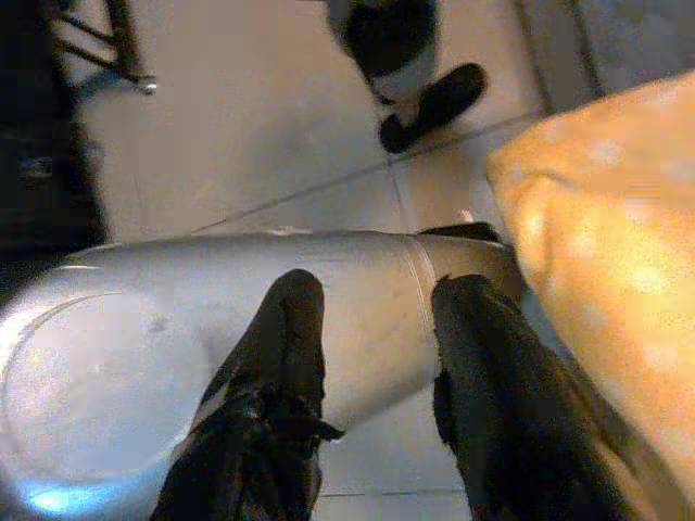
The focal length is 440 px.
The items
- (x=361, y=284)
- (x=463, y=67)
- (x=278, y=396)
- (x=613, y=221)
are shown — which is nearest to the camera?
(x=278, y=396)

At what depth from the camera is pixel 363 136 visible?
76.9 cm

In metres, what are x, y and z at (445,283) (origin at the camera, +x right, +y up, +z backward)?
(0.021, -0.006, -0.092)

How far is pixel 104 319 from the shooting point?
0.149 meters

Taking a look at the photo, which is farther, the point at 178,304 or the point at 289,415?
the point at 178,304

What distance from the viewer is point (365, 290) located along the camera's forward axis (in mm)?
197

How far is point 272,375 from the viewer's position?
0.216 feet

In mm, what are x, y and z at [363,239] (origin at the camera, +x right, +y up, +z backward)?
(8, 8, -221)

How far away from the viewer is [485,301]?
81mm

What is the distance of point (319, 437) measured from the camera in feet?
0.228

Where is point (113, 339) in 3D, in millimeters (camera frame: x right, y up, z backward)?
(-80, -29, -148)

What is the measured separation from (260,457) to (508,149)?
0.174m

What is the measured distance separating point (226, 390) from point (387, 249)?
160mm

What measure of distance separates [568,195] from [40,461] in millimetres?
190

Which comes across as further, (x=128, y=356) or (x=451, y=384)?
(x=128, y=356)

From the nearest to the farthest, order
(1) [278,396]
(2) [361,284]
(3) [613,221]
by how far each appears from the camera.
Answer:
(1) [278,396] → (3) [613,221] → (2) [361,284]

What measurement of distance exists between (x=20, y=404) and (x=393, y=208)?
0.650 metres

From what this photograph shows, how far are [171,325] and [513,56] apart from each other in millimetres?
684

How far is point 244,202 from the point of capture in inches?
34.04

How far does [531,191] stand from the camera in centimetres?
16.2

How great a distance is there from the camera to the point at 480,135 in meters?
0.683

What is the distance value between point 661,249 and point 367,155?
67.7 cm

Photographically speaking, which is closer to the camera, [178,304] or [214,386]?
[214,386]
